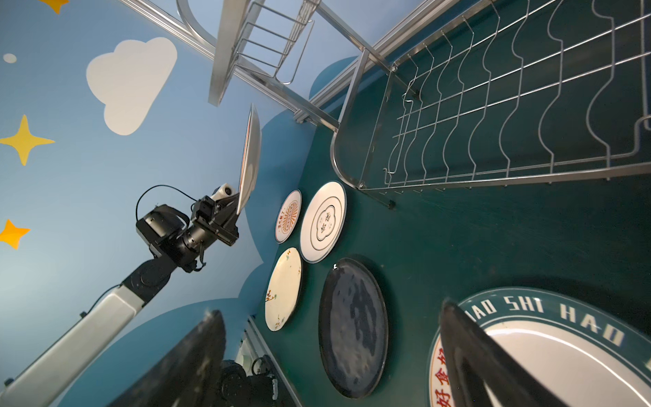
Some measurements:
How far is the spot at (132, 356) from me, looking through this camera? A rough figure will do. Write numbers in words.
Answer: sixty-five centimetres
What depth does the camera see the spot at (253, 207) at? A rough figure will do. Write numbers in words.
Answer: eighty-one centimetres
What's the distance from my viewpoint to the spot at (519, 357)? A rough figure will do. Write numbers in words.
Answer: twenty-two centimetres
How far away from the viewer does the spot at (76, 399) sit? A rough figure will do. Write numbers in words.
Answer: sixty centimetres
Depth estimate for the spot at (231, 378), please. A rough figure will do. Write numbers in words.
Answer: forty-six centimetres
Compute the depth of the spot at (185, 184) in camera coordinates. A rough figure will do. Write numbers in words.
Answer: seventy centimetres
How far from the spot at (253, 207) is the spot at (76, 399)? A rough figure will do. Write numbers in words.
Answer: sixty-one centimetres
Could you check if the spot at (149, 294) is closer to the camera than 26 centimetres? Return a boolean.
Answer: false
